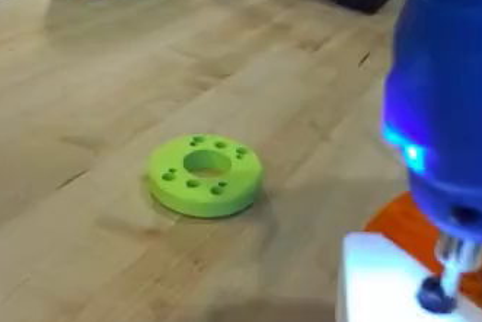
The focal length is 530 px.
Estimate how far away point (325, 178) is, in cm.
46.5
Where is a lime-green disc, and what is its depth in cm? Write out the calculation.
Position in the image: (204, 168)
Edge pixels: (149, 175), (261, 175)
Apparent size = 261 - 149 = 112 px
Real size ~ 8.4 cm
Depth = focal length * real size / apparent size = 530 * 8.4 / 112 = 39.8 cm
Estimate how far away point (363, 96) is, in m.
0.603
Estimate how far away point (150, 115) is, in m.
0.495
